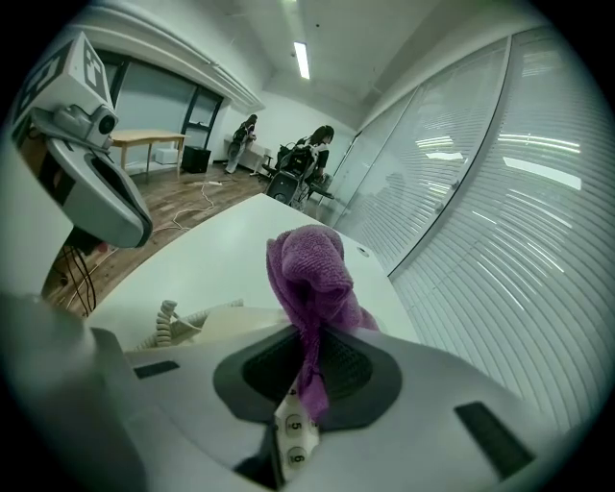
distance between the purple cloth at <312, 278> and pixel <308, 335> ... 4.5 centimeters
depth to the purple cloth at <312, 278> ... 9.0 centimeters
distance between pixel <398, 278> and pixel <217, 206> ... 220.0 centimeters
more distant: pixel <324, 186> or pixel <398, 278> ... Pixel <324, 186>
